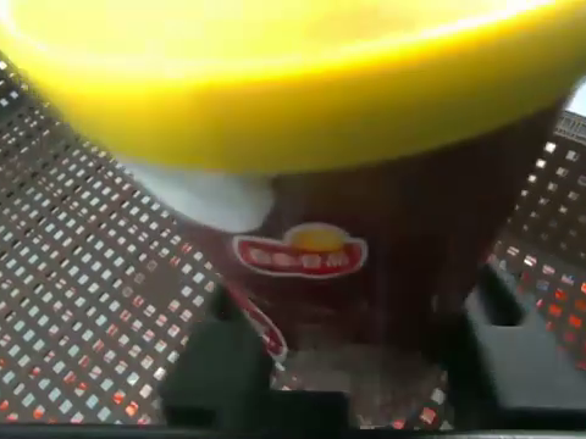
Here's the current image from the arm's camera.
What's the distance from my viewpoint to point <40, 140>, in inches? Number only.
13
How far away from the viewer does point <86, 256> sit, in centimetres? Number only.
28
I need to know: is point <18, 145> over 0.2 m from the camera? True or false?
true
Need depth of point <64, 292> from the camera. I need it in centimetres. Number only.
27
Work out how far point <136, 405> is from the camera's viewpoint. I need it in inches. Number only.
9
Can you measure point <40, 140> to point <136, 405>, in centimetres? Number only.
23
